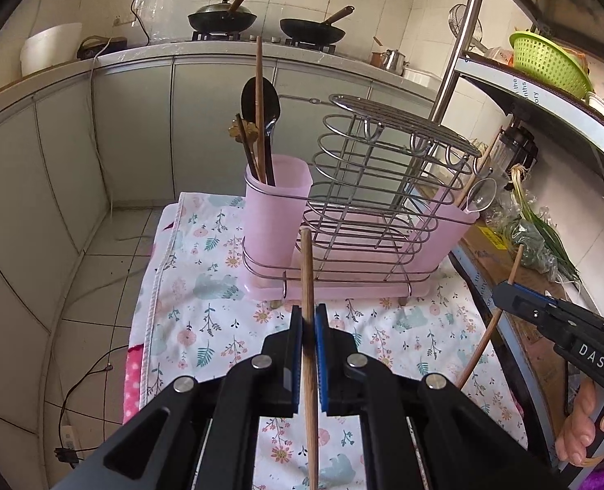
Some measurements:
(1) Camera distance of the dark spoon at (250, 95)? Use a full sentence.
Solution: Measured from the camera, the dark spoon at (250, 95) is 19.0 cm away.
(2) What distance separates the surface at (245, 421) from the dark spoon at (250, 95)? Use a full sentence.
Solution: The vector from the surface at (245, 421) to the dark spoon at (250, 95) has a length of 22.6 cm.
(3) What's the additional depth of the floral cloth at (213, 319) compared with the wooden chopstick at (309, 339)? Use a full sentence.
Solution: From the camera, the floral cloth at (213, 319) is more distant than the wooden chopstick at (309, 339) by 16.3 cm.
(4) Is the surface at (415, 335) nearer than 20 cm to the camera or not? (yes/no)
Solution: No
(5) distance from camera to the surface at (126, 151)? Use a full sentence.
Solution: The surface at (126, 151) has a depth from the camera of 84.3 cm.
(6) What's the depth to the surface at (116, 122)? Use a full sentence.
Solution: As far as I can tell, the surface at (116, 122) is 73.9 cm from the camera.
(7) Tell me the distance from the camera to the surface at (245, 421). Use a full sentence.
Solution: The surface at (245, 421) has a depth from the camera of 5.3 cm.
(8) Please verify whether the lens is less than 50 cm from the surface at (353, 323). (yes/no)
Solution: Yes
